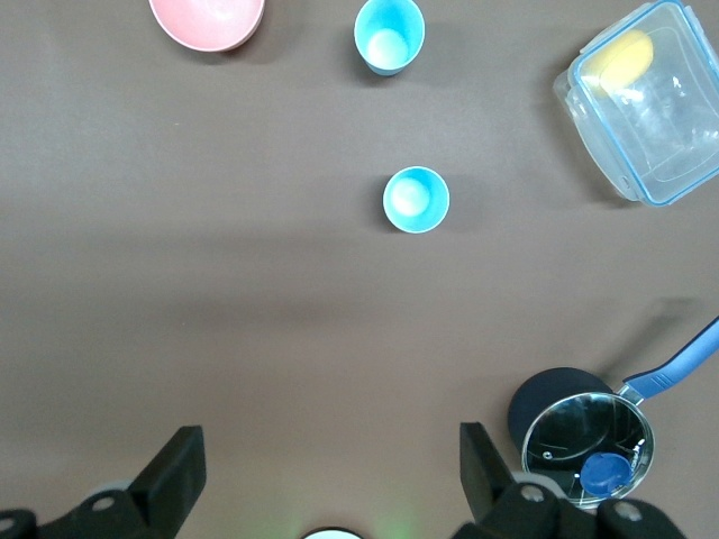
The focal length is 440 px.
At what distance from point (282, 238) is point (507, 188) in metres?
0.309

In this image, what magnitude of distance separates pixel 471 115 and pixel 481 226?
0.145m

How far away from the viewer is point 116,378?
65.0 centimetres

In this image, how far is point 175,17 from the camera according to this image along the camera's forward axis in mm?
527

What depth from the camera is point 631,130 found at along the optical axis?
19.13 inches

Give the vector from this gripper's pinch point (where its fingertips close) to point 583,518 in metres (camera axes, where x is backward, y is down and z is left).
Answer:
(0.062, -0.001, -0.063)

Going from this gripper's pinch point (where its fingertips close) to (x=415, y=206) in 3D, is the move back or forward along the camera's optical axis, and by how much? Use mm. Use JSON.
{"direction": "forward", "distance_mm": 412}

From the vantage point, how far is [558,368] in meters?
0.623

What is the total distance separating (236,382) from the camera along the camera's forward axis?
2.118 feet

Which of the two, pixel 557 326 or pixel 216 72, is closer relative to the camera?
pixel 216 72

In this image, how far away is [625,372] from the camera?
0.626m

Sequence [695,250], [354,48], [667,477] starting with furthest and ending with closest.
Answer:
[667,477] > [695,250] > [354,48]

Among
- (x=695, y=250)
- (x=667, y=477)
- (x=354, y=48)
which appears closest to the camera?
(x=354, y=48)

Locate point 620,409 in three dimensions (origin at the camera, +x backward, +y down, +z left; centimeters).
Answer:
(-55.2, 17.7, -33.1)

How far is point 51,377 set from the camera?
0.652 m

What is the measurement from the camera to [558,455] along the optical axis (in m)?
0.567

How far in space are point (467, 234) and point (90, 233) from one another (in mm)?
523

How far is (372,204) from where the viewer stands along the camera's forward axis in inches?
23.00

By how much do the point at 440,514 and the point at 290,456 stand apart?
25.7cm

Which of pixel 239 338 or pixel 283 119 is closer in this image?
pixel 283 119

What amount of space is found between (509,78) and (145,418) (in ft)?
2.328

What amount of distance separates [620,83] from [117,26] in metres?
0.609

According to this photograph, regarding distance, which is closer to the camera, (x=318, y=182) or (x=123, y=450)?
(x=318, y=182)

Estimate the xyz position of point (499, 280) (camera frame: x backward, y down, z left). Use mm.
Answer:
(-601, 12, -190)

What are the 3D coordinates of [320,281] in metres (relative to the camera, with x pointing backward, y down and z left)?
(-0.609, 0.014, 0.058)

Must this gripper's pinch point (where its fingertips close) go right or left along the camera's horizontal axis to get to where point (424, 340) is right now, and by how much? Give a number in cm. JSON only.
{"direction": "right", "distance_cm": 9.9}

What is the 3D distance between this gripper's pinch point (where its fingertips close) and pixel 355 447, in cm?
54.2
